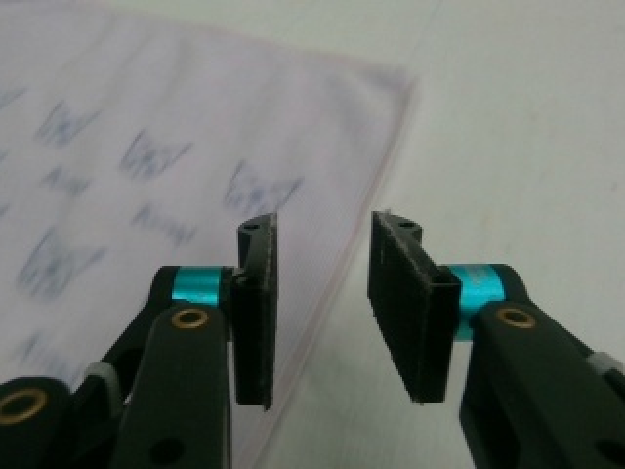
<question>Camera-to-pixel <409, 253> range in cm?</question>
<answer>8.3 centimeters.</answer>
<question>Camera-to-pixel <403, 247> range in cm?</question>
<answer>8.6 centimeters.</answer>
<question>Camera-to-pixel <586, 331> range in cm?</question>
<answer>13.7 centimeters.</answer>
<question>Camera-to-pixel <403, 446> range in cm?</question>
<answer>11.7 centimeters.</answer>
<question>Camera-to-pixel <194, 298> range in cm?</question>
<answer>7.7 centimeters.</answer>
